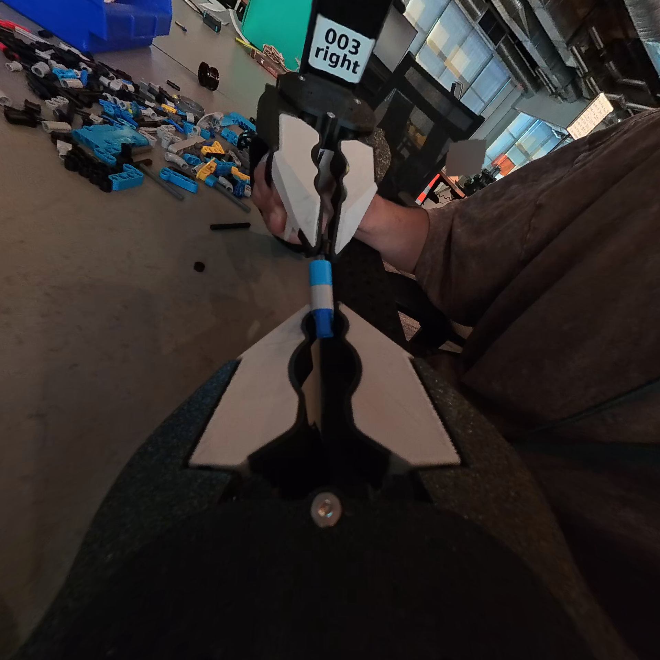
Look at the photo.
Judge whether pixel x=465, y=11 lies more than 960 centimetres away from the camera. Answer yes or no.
No.
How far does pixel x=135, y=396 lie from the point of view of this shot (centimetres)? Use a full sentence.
Measured from the camera, pixel x=135, y=396 is 14.0 centimetres away.
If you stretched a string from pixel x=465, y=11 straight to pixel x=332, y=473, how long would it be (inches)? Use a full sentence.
Going straight from pixel x=465, y=11 to pixel x=332, y=473 covers 310.2 inches.
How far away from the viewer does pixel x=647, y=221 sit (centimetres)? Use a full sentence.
Measured from the camera, pixel x=647, y=221 is 23.3 centimetres away.
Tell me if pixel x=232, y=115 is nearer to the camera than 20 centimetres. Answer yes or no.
No.
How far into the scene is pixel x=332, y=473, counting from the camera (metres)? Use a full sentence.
Pixel x=332, y=473 appears at a camera distance of 0.166 metres.
